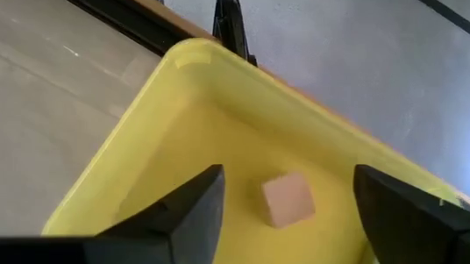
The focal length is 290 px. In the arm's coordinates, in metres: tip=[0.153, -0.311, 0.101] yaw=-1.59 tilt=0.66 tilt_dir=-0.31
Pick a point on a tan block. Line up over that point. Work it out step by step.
Tan block: at (288, 199)
Going straight down, the gripper lands at: (243, 195)
Error right in the image ≈ 0.022 m
Error up in the image ≈ -0.004 m
Image right, in the arm's axes = (cos(yaw), sin(yaw)) = (cos(-1.59), sin(-1.59)) = (-0.019, -1.000)
Image up, in the arm's axes = (-sin(yaw), cos(yaw)) = (1.000, -0.019)
Move = error right × image right + error up × image up = 0.022 × (-0.019, -1.000) + (-0.004) × (1.000, -0.019) = (-0.004, -0.022) m
Target = tip + move = (0.153, -0.311) + (-0.004, -0.022) = (0.149, -0.333) m
Distance to move = √((-0.004)² + (-0.022)²) = 0.022 m
Lined up before moving (within 0.02 m)? 0.022 ≥ 0.02, so no
